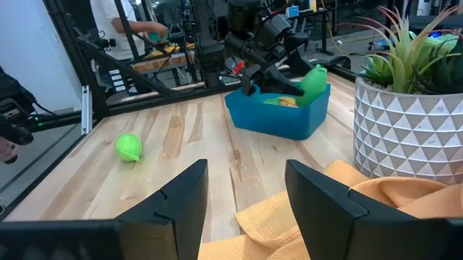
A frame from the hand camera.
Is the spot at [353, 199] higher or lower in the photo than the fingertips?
Lower
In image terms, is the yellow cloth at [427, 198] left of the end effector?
No
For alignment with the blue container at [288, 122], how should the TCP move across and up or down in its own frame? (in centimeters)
9.0 centimeters to the right / 7.7 centimeters down
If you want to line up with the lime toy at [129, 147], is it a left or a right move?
Left
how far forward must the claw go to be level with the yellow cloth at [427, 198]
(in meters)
Roughly 0.095 meters
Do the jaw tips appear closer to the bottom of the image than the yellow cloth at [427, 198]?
No
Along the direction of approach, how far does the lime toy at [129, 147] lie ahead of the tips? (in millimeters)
Roughly 316 millimeters
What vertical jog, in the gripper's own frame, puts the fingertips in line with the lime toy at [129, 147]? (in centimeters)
13.6 centimeters down
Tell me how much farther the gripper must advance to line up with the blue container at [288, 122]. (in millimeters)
Roughly 293 millimeters
